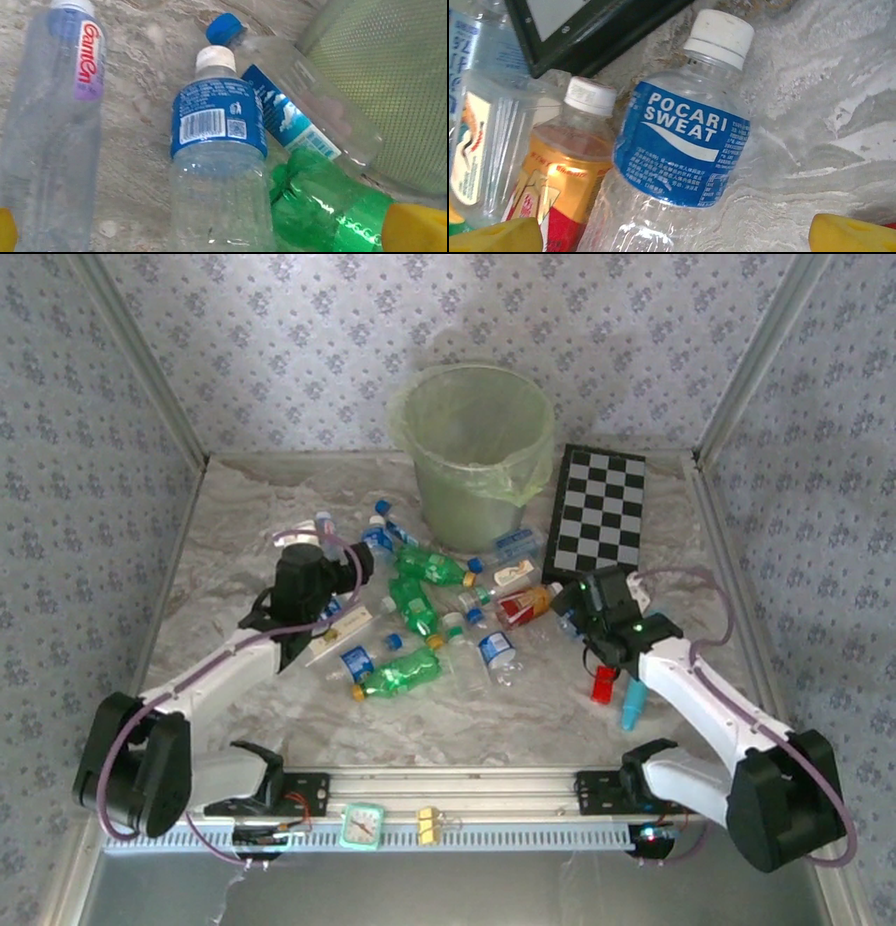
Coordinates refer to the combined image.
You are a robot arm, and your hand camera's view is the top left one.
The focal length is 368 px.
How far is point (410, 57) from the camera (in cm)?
23.9
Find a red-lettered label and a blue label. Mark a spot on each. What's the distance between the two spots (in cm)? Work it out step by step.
Red-lettered label: pixel (88, 60), depth ≈ 22.9 cm
Blue label: pixel (217, 114), depth ≈ 22.5 cm
Offset across the image ≈ 8.7 cm
Depth offset = 22.9 - 22.5 = 0.4 cm
Straight-line distance = √(offset across the image² + depth offset²) = √(8.7² + 0.4²) = 8.7 cm
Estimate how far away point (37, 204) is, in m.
0.18
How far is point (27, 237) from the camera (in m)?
0.17
